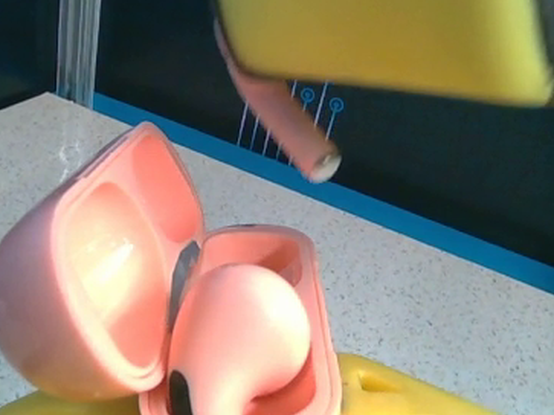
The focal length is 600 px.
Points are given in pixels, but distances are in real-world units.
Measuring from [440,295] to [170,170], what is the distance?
0.522 metres

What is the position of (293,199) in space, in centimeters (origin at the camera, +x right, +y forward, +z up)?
(1.8, 67.1, 1.0)

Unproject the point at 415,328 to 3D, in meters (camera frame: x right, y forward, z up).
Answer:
(0.119, 0.528, -0.104)

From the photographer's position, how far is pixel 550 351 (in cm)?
54.2

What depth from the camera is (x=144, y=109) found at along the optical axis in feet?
2.645

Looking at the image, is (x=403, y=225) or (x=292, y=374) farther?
(x=403, y=225)

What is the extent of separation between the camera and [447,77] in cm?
6.3

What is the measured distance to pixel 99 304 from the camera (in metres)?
0.059

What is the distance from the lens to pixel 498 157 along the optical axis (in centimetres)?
65.4

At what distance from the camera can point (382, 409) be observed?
0.070m

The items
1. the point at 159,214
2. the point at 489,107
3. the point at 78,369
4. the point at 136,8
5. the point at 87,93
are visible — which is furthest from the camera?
the point at 87,93

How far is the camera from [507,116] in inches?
24.91

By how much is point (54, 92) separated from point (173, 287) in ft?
2.619

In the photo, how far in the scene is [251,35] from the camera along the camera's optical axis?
0.077 meters

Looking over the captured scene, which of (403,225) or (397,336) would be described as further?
(403,225)

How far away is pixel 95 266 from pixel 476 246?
0.673m

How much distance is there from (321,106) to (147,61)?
0.246 m
